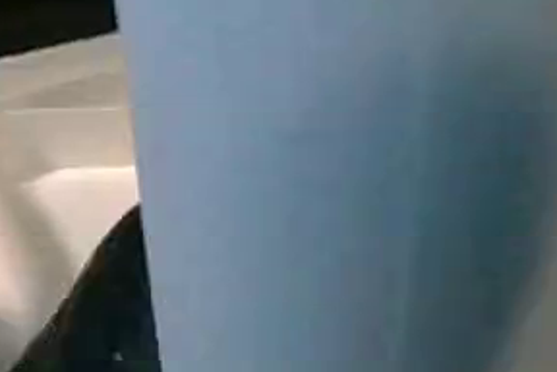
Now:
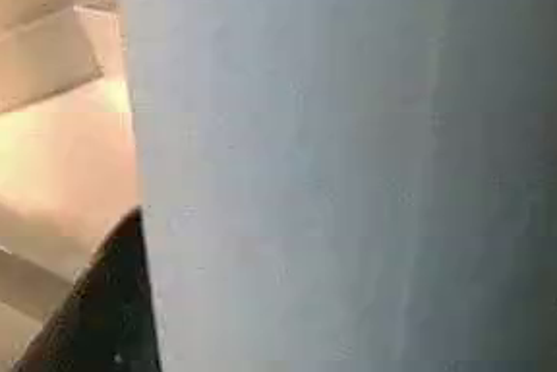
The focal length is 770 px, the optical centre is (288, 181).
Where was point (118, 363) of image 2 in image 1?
on the gripper
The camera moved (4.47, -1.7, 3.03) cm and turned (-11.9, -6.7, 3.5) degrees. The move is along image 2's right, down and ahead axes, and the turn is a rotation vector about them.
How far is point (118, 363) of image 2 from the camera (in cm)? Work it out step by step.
In image 1: it moves with the camera, so can't triangulate
Depth by eye ~ 7.2 cm
